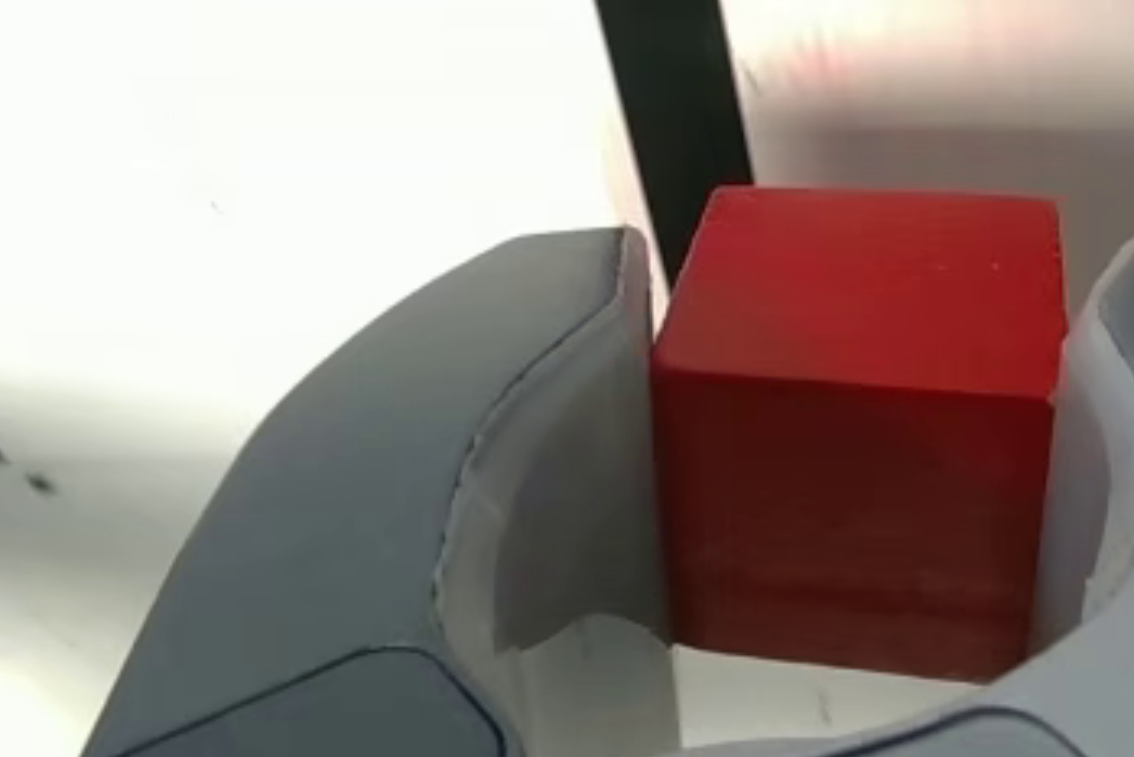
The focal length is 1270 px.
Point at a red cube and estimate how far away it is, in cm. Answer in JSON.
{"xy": [865, 534], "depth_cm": 11.9}
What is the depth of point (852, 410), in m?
0.113
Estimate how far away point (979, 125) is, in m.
0.179
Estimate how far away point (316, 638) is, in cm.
7.7
